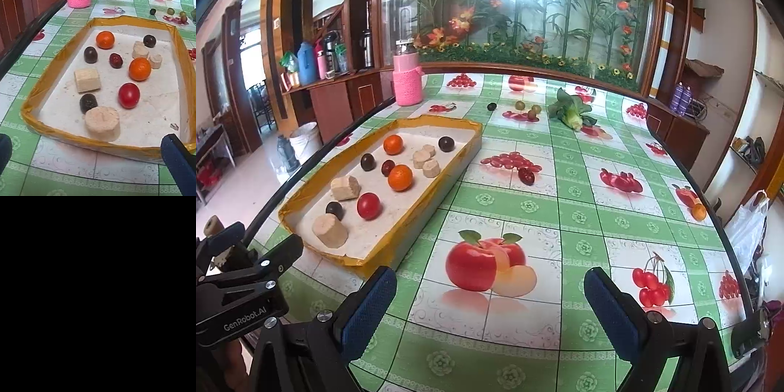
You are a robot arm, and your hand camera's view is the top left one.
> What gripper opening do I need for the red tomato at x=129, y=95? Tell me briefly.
Around 2.8 centimetres, I'd say.
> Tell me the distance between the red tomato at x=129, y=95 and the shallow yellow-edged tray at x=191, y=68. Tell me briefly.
approx 9.8 centimetres
